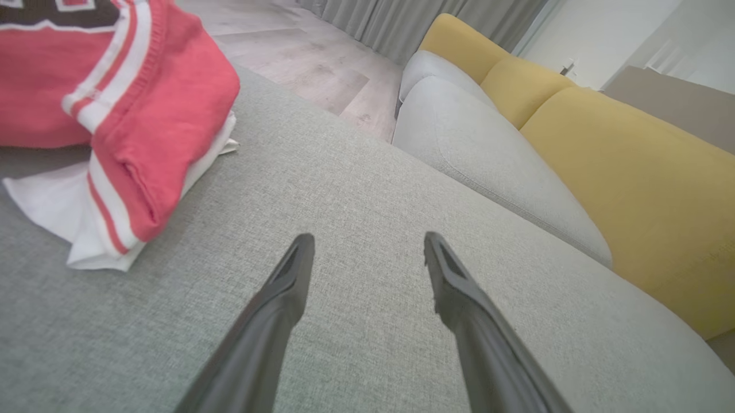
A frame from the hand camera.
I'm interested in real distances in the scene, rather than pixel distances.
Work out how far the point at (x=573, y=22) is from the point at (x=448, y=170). 2.60 meters
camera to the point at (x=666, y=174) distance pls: 0.70 meters
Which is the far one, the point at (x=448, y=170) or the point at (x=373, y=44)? the point at (x=373, y=44)
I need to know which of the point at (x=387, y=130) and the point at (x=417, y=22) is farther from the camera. the point at (x=417, y=22)
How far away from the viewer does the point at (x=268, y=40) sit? 1.68 meters
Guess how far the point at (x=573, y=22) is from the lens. 2.14 meters
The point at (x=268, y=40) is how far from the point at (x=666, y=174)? 1.95 meters
